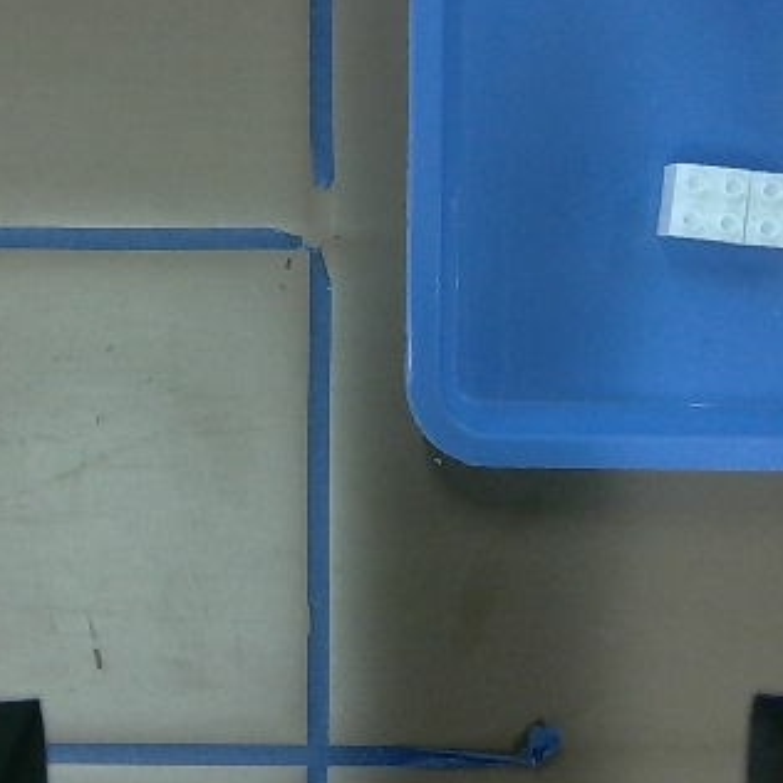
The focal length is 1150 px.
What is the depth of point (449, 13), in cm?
51.5
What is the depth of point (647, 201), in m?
0.522
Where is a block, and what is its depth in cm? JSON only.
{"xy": [699, 199], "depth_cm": 50.3}
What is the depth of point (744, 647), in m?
0.531
